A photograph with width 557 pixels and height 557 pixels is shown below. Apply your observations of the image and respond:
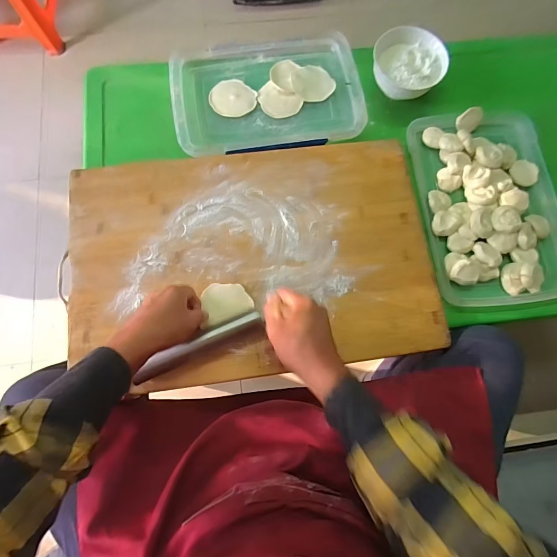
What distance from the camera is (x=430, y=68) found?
0.644 metres

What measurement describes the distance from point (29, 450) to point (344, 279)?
450 millimetres

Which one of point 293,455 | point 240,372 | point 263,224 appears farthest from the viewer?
point 263,224

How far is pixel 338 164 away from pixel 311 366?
14.98 inches

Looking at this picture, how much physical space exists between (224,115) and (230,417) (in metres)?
0.542

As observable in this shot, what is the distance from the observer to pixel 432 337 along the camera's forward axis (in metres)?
0.559

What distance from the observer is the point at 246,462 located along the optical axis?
0.483 m

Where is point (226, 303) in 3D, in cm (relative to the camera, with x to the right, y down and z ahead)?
(-8.1, 3.9, 54.6)

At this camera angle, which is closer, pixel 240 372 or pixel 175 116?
pixel 240 372

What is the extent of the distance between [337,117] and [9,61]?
1283 millimetres

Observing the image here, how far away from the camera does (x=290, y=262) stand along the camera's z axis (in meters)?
0.582

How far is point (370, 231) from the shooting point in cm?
60.3

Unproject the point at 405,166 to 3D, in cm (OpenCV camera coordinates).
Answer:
(22.8, -20.1, 62.9)

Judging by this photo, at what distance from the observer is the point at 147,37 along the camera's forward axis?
52.85 inches

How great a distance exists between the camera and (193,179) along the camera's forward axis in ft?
1.987

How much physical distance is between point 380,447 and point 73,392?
30.6cm

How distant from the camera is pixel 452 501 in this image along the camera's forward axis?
312mm

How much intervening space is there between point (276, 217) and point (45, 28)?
1.231m

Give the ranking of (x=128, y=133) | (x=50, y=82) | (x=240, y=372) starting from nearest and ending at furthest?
(x=240, y=372)
(x=128, y=133)
(x=50, y=82)

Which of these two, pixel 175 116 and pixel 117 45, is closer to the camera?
pixel 175 116

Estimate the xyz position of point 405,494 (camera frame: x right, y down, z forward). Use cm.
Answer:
(11.7, 19.9, 32.2)

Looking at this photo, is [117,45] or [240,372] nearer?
[240,372]

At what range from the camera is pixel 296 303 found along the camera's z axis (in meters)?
0.437
